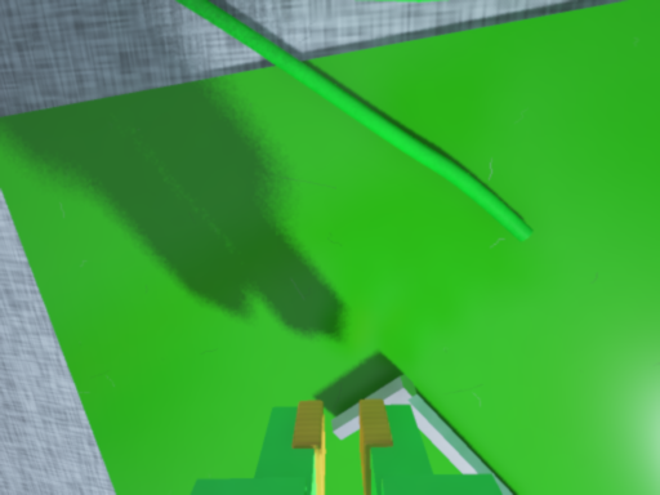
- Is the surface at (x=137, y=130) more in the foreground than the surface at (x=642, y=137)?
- No.
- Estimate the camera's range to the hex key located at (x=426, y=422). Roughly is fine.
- Around 0.13 m.
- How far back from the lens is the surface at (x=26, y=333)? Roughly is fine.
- Around 0.18 m.
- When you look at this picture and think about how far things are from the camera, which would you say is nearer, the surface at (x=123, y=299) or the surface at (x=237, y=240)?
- The surface at (x=237, y=240).
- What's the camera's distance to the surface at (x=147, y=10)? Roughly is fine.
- Around 0.12 m.
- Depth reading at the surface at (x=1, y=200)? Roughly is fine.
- Around 0.16 m.
